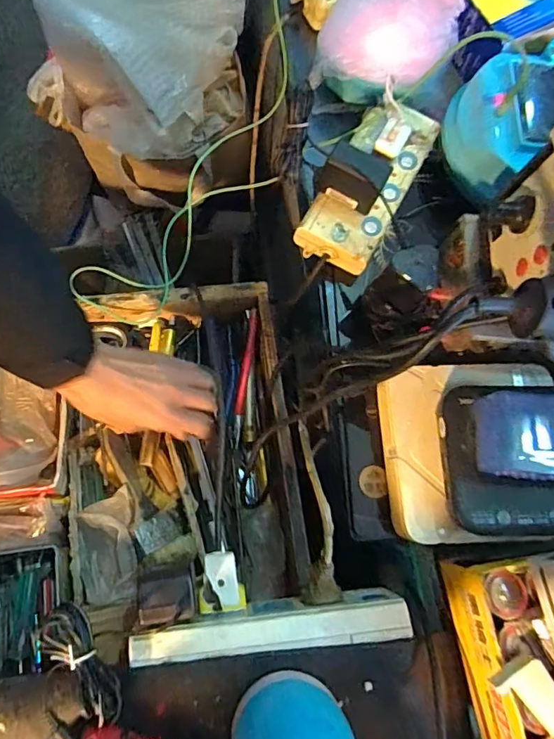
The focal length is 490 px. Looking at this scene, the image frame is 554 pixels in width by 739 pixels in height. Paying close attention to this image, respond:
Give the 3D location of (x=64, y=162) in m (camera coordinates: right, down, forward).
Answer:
(-0.651, -0.633, 1.406)

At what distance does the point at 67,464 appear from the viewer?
53.4cm

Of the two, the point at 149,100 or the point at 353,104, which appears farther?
the point at 149,100

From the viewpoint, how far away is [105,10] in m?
0.56

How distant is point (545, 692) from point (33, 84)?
1080 millimetres

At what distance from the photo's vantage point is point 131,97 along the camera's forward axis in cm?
68.8

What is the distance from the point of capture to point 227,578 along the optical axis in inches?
16.72

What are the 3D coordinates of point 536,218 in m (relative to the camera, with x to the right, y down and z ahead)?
(0.174, -0.105, 0.351)

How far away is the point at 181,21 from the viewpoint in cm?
58.1

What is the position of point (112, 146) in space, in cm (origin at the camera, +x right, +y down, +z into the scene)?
(-24.5, -32.9, 68.6)

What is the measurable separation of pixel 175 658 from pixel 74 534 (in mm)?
190

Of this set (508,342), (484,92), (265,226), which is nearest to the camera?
(508,342)

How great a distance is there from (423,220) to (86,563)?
48.7 cm

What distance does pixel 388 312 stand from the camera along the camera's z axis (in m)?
0.43

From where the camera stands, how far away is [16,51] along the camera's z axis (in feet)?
4.22

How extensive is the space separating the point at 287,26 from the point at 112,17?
215 millimetres

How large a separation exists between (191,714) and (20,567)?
224 mm

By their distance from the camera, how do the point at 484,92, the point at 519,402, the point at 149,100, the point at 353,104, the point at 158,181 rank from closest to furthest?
the point at 519,402 < the point at 484,92 < the point at 353,104 < the point at 149,100 < the point at 158,181

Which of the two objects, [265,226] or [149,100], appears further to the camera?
[265,226]

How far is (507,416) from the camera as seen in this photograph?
0.37m

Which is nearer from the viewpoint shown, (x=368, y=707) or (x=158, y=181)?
(x=368, y=707)

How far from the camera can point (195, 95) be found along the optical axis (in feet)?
2.15

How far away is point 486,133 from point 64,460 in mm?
530
